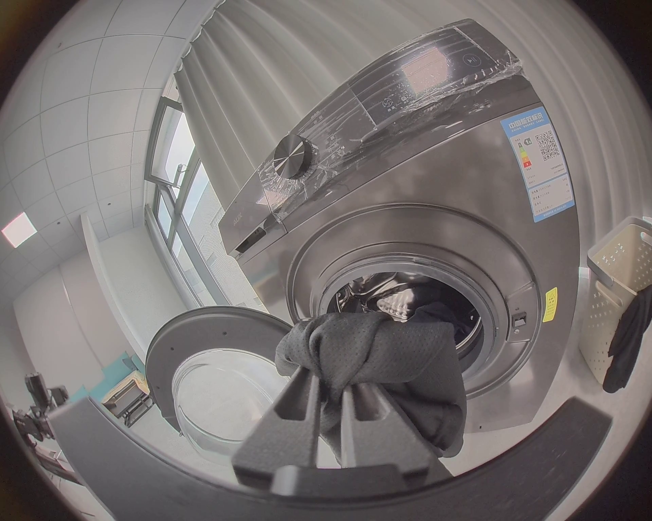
Query: Give me the range from the camera to the point at x=166, y=270. Use a full sentence.
Result: The distance between the camera and the point at x=166, y=270 comes out to 277.8 cm.
Query: Distance from the point at x=445, y=299 to the point at x=326, y=212? Use a full sentence.
Result: The point at x=326, y=212 and the point at x=445, y=299 sit about 49.5 cm from each other.
Query: I want to know how far the point at x=355, y=126 is from the point at x=201, y=241. Use a full sentence.
Result: The actual distance between the point at x=355, y=126 and the point at x=201, y=241 is close to 269.6 cm.
Query: Is it the point at x=355, y=126 or the point at x=326, y=212 that's closer to the camera? Use a full sentence.
Result: Of the point at x=355, y=126 and the point at x=326, y=212, the one in front from the camera's view is the point at x=355, y=126.
Query: How far from the camera would you say the point at x=201, y=241 is? Use a full sentence.
Result: Measured from the camera, the point at x=201, y=241 is 216.6 cm away.
